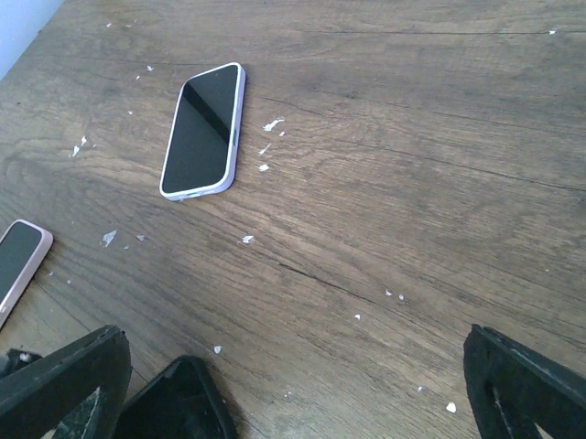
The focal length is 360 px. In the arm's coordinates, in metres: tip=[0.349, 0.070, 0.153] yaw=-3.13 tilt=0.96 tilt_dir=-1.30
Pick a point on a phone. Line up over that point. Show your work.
Phone: at (202, 148)
Going straight down, the gripper lands at: (379, 379)
Offset right in the image ≈ -0.141 m
Offset up in the image ≈ 0.200 m
Image right, in the arm's axes = (cos(yaw), sin(yaw)) = (cos(-3.13), sin(-3.13)) = (-1.000, -0.012)
Image up, in the arm's axes = (-sin(yaw), cos(yaw)) = (0.012, -1.000)
Move = offset right × image right + offset up × image up = -0.141 × (-1.000, -0.012) + 0.200 × (0.012, -1.000) = (0.143, -0.198) m
New position = tip + move = (0.349, 0.070) + (0.143, -0.198) = (0.492, -0.128) m
Length of the move = √(0.143² + (-0.198)²) = 0.244 m
Already lined up (within 0.02 m)? 0.244 ≥ 0.02, so no
